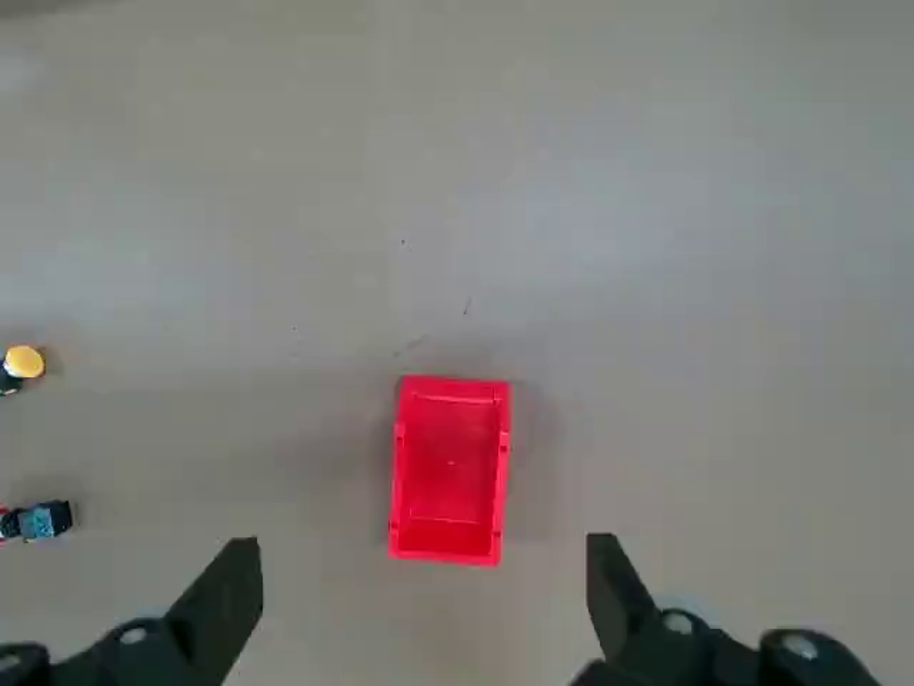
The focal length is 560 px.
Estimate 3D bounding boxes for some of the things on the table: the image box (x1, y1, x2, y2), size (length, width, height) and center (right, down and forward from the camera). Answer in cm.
- red plastic tray: [388, 376, 510, 566]; [17.6, 11.1, 7.7]; [-0.5, 12.7, 57.3] cm

